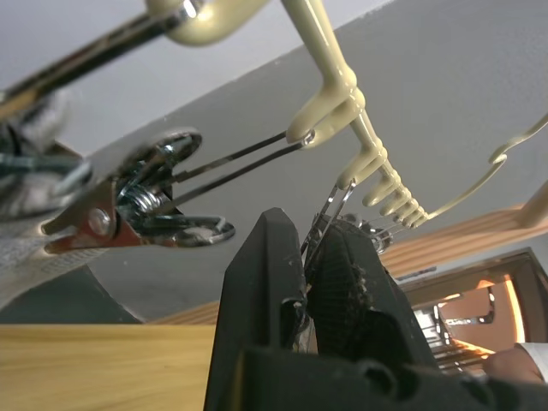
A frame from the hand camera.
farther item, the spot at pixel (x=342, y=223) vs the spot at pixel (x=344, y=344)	The spot at pixel (x=342, y=223).
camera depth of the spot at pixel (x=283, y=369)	4.5 cm.
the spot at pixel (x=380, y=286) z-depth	6.7 cm.
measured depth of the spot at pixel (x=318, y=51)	7.8 cm.
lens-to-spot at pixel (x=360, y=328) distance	6.3 cm.
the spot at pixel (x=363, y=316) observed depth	6.2 cm.
